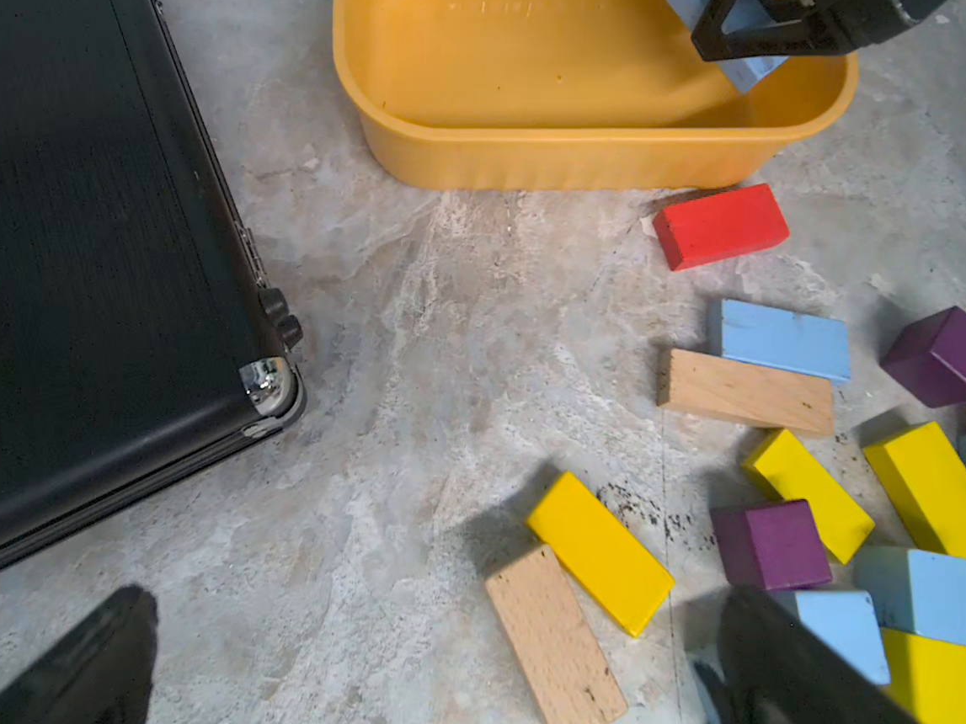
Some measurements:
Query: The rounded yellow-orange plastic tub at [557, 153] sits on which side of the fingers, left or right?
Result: Confirmed: right.
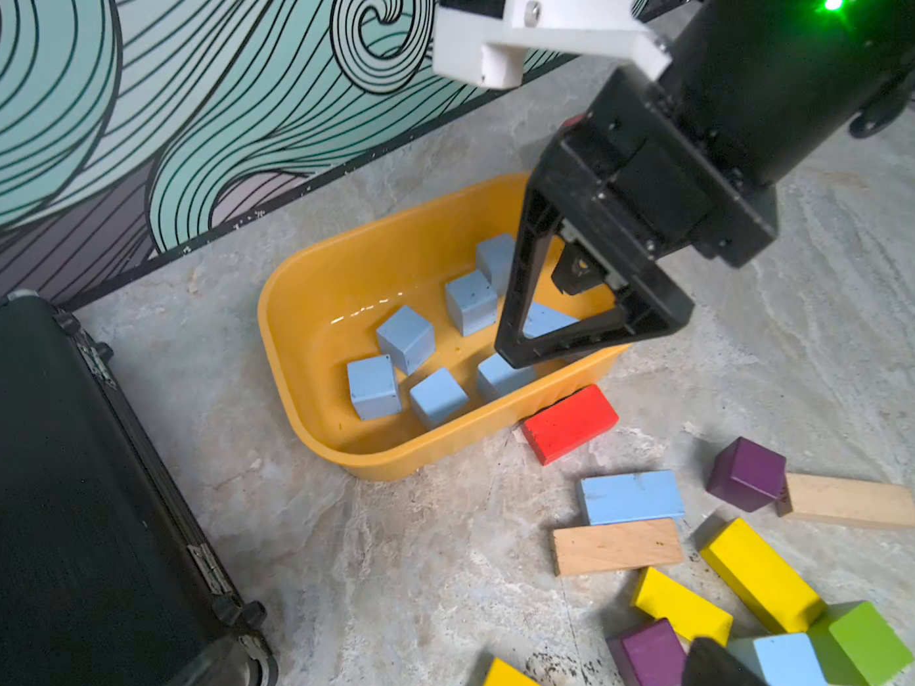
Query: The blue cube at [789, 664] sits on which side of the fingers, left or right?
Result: Confirmed: right.
